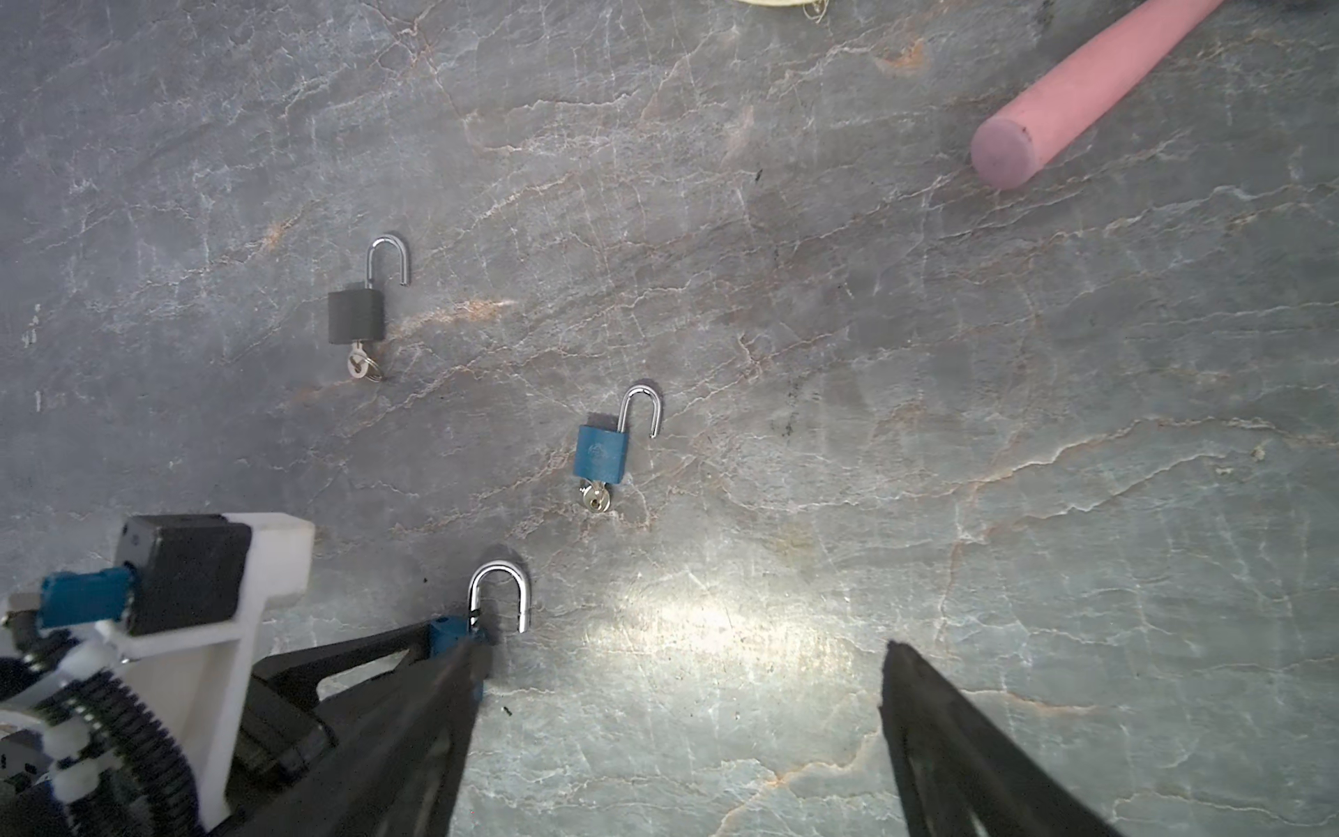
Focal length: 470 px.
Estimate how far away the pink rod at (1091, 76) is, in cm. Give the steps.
Actual size ≈ 2.3 cm
Edge pixels: (1072, 53), (1114, 105)
Apparent size = sqrt((1114 - 1072)^2 + (105 - 53)^2) = 67 px
Depth = focal length * actual size / apparent size = 470 * 2.3 / 67 = 16.1 cm
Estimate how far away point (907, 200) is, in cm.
20.8
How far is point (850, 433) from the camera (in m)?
0.214
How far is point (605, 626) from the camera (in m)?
0.245
